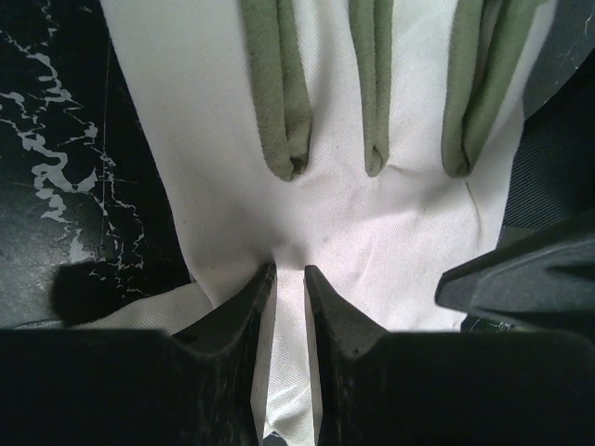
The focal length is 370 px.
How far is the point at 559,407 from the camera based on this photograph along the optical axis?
0.097 feet

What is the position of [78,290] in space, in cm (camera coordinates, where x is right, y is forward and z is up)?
(-6.9, 11.7, -2.1)

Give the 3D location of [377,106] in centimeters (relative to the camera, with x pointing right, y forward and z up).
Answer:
(3.1, 13.1, 4.3)

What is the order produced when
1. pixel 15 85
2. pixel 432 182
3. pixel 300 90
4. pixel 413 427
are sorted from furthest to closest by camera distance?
pixel 432 182
pixel 300 90
pixel 15 85
pixel 413 427

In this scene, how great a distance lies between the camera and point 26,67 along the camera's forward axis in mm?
84

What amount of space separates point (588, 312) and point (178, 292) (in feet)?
0.46

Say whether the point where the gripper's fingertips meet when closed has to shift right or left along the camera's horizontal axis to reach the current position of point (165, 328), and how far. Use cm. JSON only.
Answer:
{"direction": "left", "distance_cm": 4.5}

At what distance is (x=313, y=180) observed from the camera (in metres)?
0.13

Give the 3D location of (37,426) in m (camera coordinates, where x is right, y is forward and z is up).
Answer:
(-0.020, 0.029, -0.016)

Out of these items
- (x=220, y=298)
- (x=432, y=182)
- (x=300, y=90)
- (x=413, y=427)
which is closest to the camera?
(x=413, y=427)

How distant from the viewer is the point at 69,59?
3.42 inches

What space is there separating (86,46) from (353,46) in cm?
7.6

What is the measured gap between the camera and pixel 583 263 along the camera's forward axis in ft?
0.36

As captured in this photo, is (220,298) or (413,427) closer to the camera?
(413,427)

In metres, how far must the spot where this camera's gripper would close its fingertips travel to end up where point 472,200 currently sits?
0.10

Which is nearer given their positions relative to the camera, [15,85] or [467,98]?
[15,85]

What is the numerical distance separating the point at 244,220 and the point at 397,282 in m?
0.09

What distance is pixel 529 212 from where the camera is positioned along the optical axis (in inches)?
7.02

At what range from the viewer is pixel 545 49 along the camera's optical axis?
176mm

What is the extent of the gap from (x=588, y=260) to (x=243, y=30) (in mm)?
122

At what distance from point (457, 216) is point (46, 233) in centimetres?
16.3

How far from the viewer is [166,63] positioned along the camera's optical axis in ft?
0.31

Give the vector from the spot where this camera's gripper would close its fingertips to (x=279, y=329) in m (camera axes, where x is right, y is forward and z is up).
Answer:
(-0.004, 0.006, -0.025)

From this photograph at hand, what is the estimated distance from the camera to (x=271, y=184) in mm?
125

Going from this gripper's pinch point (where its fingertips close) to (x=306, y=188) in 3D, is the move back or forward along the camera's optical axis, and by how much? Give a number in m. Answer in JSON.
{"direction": "back", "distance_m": 0.018}

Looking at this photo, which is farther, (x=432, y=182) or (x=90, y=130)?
(x=432, y=182)

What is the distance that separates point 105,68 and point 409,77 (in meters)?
0.10
